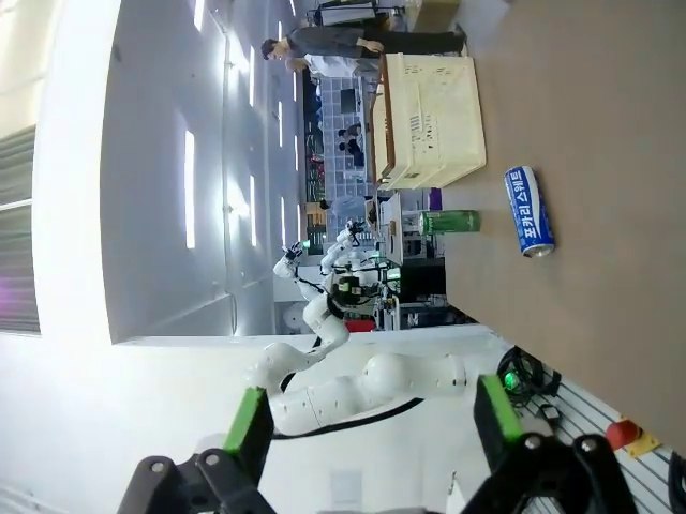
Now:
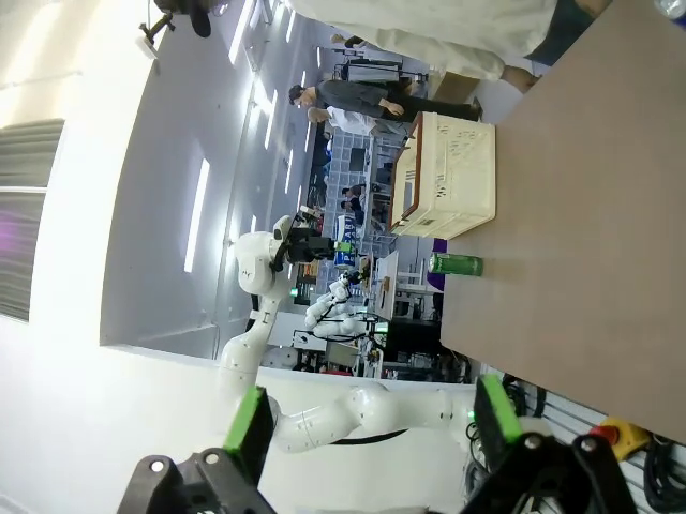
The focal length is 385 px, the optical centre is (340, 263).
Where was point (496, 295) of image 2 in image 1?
[497, 254]
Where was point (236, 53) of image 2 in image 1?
[201, 19]
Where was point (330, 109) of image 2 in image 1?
[308, 57]
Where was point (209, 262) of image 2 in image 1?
[212, 233]
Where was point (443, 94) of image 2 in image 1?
[423, 24]
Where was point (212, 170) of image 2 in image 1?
[198, 140]
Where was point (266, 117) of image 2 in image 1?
[245, 75]
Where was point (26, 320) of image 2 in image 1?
[38, 333]
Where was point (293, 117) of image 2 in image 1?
[275, 69]
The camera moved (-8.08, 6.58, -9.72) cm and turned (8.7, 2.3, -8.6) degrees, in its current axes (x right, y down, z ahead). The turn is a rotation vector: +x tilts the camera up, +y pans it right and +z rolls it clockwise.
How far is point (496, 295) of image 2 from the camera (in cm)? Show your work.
Match in image 1: (497, 254)
Lens distortion: too large to triangulate
Depth by eye ≈ 83.4 cm
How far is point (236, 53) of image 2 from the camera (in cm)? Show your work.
Match in image 1: (201, 19)
Lens distortion: too large to triangulate
Depth by eye ≈ 364.8 cm
